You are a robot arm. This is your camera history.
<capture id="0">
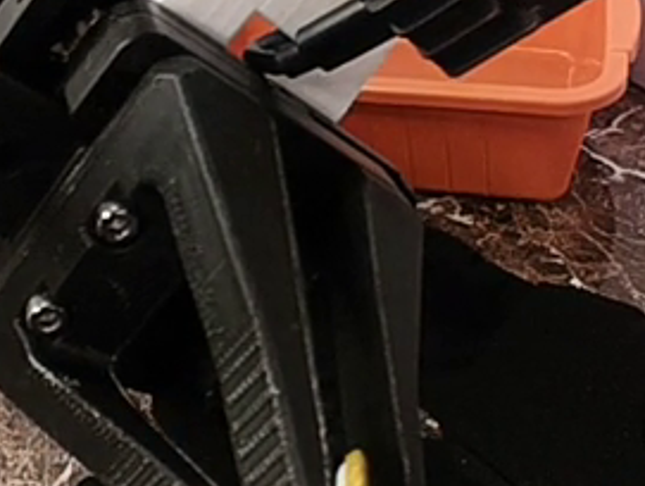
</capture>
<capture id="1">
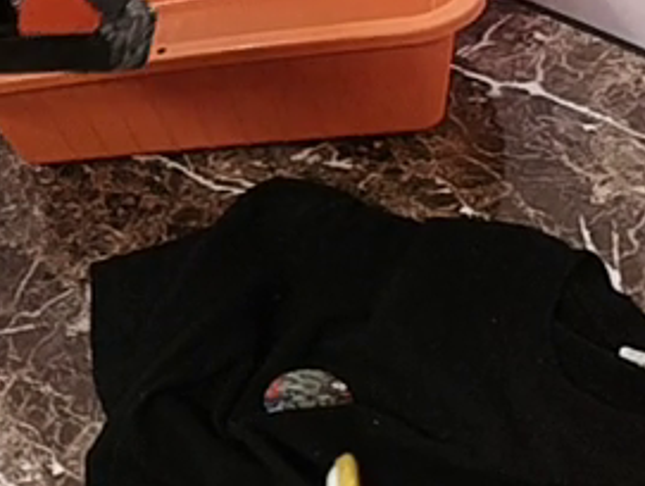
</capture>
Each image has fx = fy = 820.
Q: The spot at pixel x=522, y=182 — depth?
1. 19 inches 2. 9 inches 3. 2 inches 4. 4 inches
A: 1.
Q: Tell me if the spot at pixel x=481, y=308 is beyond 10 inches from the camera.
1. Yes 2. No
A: 1.
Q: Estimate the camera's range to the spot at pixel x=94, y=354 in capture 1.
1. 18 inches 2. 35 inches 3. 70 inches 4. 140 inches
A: 1.
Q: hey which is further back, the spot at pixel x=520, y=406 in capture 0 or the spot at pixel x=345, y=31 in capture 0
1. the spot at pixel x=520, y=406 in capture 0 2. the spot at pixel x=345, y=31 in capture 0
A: 1.
